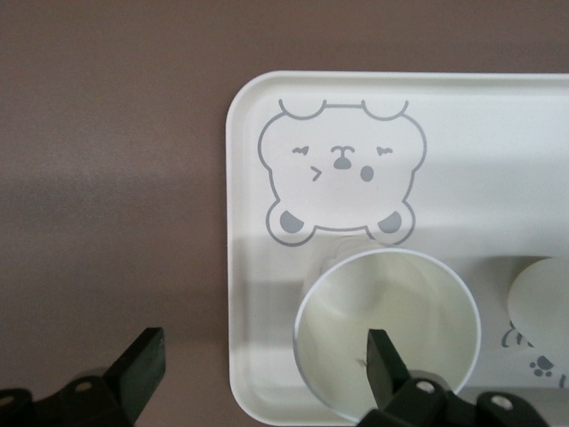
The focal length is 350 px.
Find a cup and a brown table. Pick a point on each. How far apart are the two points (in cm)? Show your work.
Cup: at (356, 302), depth ≈ 22.2 cm
Brown table: at (107, 178), depth ≈ 21.7 cm
Difference in the image plane ≈ 17.7 cm
Depth difference = 22.2 - 21.7 = 0.5 cm
Distance = √(difference in the image plane² + depth difference²) = √(17.7² + 0.5²) = 17.7 cm
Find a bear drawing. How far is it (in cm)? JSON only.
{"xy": [341, 169], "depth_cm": 21.3}
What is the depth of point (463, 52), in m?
0.206
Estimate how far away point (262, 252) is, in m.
0.219
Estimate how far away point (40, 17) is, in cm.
20.6
